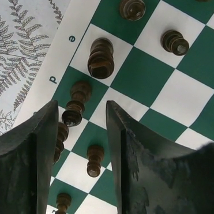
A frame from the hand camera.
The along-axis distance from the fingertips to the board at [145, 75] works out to 3.4 centimetres.
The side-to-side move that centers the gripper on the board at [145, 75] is 5.0 centimetres right.
